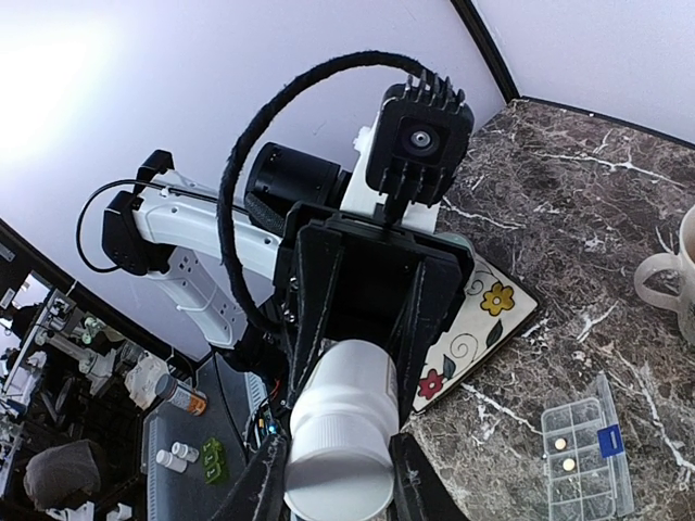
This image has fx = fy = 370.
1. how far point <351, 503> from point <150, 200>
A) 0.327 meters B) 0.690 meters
A) 0.327 meters
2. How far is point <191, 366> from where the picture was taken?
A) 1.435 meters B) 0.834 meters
B) 0.834 meters
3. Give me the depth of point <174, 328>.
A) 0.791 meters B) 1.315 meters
A) 0.791 meters
